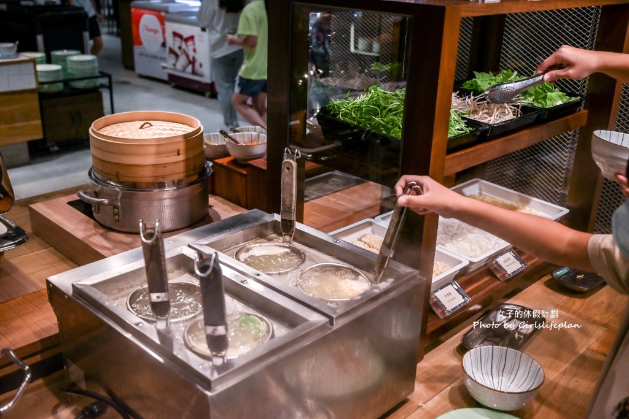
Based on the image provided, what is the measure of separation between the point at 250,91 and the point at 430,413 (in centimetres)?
389

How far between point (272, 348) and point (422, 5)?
0.89 meters

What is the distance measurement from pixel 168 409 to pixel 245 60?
13.3 ft

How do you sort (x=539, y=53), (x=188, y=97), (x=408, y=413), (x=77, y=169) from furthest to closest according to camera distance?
1. (x=188, y=97)
2. (x=77, y=169)
3. (x=539, y=53)
4. (x=408, y=413)

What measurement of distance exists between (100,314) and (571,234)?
1.04 m

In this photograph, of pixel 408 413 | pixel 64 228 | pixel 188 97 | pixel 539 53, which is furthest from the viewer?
pixel 188 97

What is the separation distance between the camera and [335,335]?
1316 mm

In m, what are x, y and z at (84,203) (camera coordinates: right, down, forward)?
(-0.87, -0.02, 2.26)

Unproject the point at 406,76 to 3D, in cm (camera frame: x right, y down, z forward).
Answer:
(24, -35, 158)

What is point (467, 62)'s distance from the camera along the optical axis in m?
2.68

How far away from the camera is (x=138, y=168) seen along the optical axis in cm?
188

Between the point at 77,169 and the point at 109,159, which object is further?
the point at 77,169

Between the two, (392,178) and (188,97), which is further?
(188,97)

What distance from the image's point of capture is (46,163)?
195 inches

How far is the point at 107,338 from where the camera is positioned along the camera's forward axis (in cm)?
131

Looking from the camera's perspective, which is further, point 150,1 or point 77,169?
point 150,1

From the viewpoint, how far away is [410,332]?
157 cm

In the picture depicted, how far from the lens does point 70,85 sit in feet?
16.6

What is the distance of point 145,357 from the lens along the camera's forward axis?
47.5 inches

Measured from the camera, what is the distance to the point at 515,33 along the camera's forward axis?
2.62m

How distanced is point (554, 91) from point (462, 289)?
918mm

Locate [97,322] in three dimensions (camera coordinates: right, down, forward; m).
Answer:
(-0.48, 0.25, 1.32)

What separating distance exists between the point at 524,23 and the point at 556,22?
0.13m
